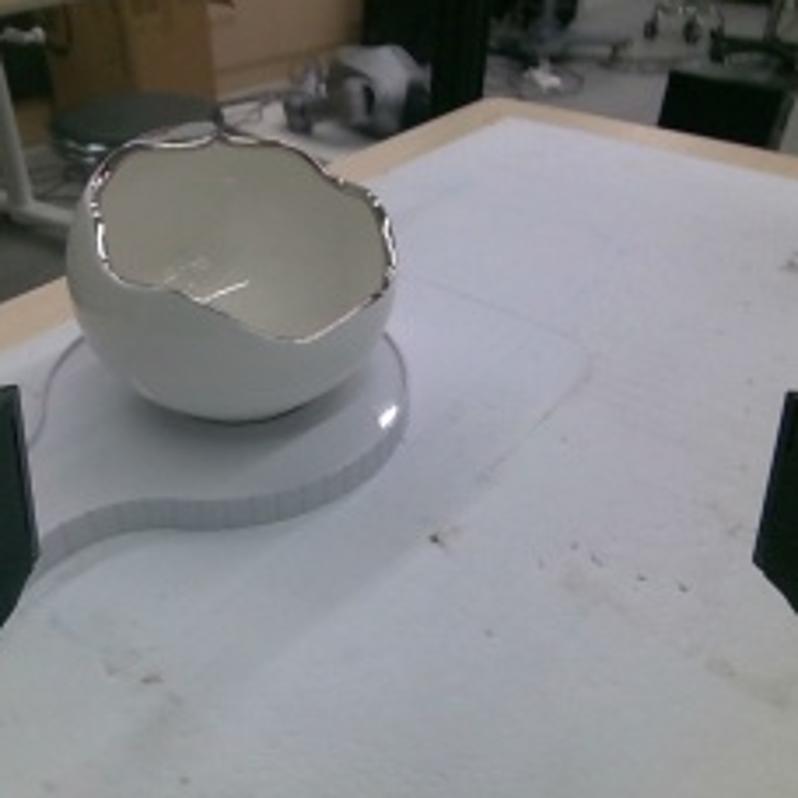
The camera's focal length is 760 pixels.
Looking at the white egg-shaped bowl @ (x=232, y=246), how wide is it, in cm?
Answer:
13.0 cm.
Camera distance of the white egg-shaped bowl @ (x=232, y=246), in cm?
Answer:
36.3 cm.
